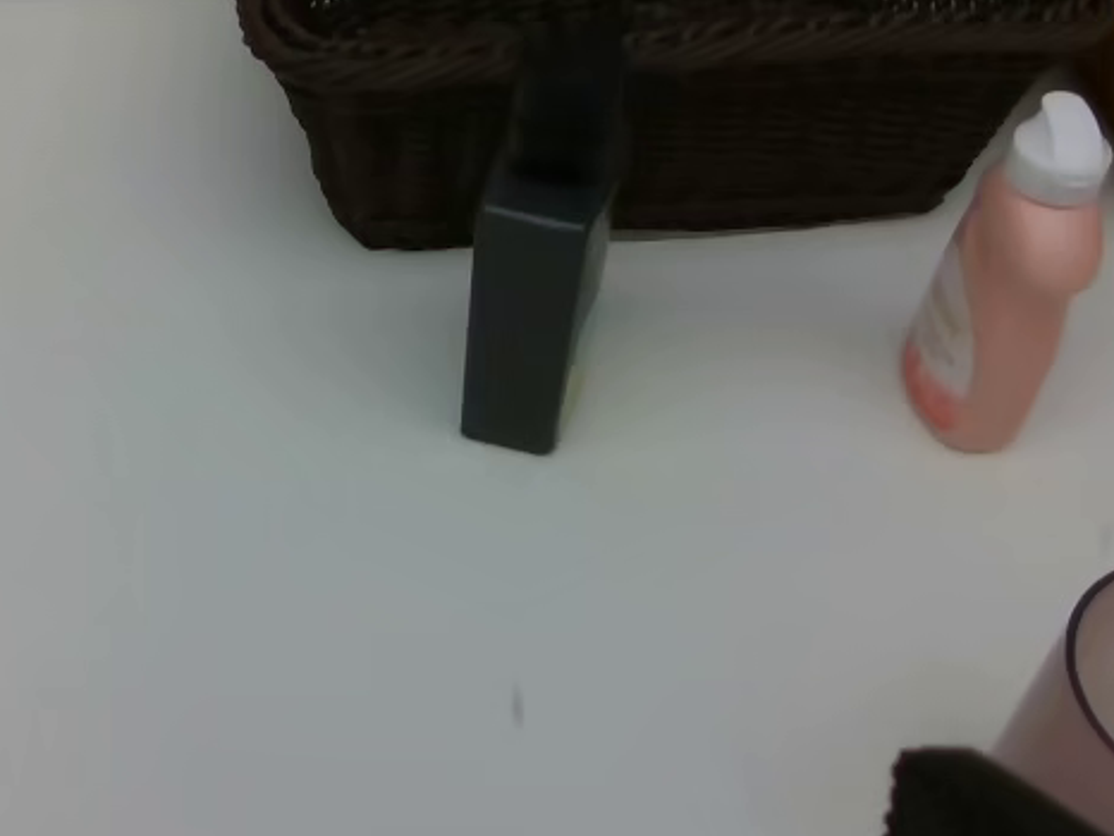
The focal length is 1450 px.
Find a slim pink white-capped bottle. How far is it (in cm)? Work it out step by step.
Pixel: (1026, 249)
Endpoints: (952, 242), (1069, 298)
Apparent span = sqrt((1069 - 952)**2 + (298 - 242)**2) = 130 px
True span ~ 4.1 cm
Distance = focal length * true span / apparent span = 1450 * 4.1 / 130 = 45.7 cm
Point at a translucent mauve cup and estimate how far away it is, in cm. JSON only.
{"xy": [1069, 741], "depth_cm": 32.9}
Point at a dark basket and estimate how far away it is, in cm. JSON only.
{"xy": [840, 29], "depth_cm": 47.1}
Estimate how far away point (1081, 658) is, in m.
0.34
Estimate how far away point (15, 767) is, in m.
0.41
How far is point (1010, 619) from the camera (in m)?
0.45
